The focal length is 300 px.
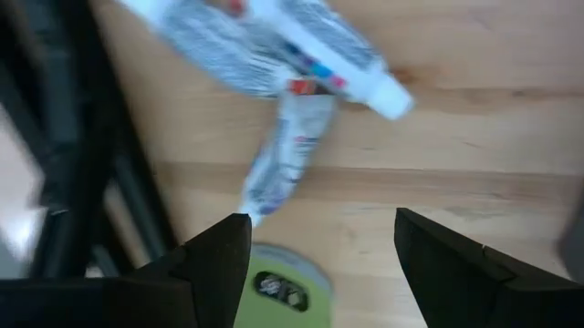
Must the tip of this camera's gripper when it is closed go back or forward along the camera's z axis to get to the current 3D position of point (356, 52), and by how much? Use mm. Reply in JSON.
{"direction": "forward", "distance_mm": 24}

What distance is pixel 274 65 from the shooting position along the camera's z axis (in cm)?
14.4

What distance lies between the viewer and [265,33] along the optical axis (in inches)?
5.48

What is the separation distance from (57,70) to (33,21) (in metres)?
0.03

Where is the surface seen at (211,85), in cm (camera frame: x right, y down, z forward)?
(-5.0, -4.9, 17.7)

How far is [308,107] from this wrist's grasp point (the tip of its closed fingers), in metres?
0.07

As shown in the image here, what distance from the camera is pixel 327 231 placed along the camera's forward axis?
0.22 metres

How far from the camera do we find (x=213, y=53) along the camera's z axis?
149 millimetres

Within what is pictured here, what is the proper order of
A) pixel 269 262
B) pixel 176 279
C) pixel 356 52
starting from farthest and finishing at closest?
pixel 269 262, pixel 356 52, pixel 176 279

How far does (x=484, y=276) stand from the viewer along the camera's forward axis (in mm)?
61

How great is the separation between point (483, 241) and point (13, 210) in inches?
16.45

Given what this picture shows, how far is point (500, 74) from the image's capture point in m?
0.14

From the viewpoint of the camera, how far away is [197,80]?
178mm

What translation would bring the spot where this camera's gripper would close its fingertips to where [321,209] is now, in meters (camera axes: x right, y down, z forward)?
(0.009, 0.011, 0.100)

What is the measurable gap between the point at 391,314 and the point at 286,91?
22.0 cm

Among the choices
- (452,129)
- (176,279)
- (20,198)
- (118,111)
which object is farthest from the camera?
(20,198)

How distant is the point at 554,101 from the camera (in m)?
0.14

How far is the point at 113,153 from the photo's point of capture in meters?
0.18

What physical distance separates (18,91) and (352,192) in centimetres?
20.9

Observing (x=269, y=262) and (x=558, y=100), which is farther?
(x=269, y=262)

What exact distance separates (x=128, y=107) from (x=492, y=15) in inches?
8.24

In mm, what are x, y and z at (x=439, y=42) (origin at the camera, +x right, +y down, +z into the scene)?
(69, -60, 140)

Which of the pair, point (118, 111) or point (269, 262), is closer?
point (118, 111)

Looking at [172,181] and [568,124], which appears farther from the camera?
[172,181]

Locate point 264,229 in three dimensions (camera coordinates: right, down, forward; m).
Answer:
(-0.024, 0.049, 0.233)

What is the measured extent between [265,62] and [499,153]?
135 millimetres

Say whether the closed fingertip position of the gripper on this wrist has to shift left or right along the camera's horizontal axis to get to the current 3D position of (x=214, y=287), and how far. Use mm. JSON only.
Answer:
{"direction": "left", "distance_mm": 29}
